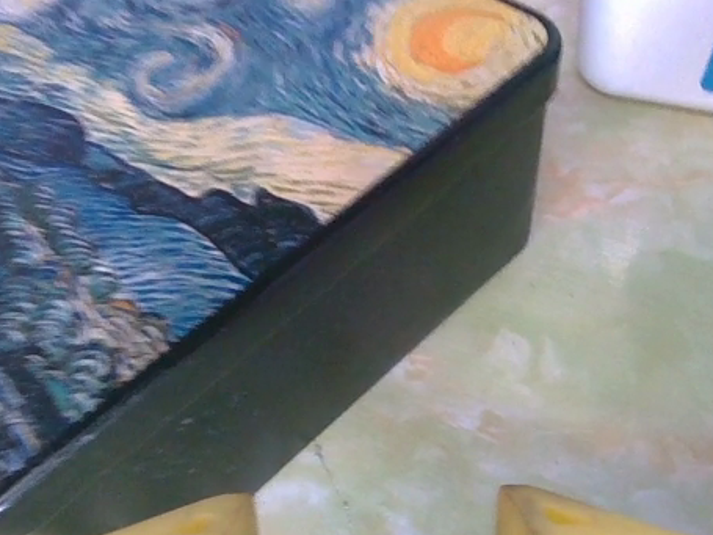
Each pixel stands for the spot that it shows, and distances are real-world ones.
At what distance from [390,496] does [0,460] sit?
107 mm

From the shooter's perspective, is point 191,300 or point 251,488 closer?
point 191,300

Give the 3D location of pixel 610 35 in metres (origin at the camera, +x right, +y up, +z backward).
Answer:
(0.093, 0.085, -0.223)

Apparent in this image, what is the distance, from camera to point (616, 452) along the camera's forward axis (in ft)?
0.58

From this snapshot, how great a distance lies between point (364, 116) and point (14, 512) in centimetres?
11.0

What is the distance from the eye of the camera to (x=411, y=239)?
15.9 cm

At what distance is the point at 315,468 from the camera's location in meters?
0.19

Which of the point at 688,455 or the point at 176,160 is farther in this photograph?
the point at 688,455

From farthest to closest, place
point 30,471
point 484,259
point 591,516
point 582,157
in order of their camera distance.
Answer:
point 582,157 > point 484,259 > point 30,471 > point 591,516

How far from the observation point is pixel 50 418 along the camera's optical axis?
11.7cm

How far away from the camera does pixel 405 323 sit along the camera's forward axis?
0.19 metres

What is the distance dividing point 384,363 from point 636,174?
12.1 centimetres

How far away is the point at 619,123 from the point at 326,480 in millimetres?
178

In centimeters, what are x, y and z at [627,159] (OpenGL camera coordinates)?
(10.5, 4.2, -23.4)

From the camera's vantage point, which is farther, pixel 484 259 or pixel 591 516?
pixel 484 259

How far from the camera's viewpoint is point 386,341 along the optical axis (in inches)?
7.37

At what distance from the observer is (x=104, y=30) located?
0.612ft

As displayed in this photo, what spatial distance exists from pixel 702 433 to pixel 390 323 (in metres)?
0.10

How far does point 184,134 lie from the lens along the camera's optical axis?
0.508ft

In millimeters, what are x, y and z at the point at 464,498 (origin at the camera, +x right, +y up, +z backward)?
(32, -68, -177)

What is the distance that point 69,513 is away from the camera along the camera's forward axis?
126 millimetres

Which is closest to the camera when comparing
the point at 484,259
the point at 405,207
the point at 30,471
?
the point at 30,471

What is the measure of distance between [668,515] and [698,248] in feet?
0.30
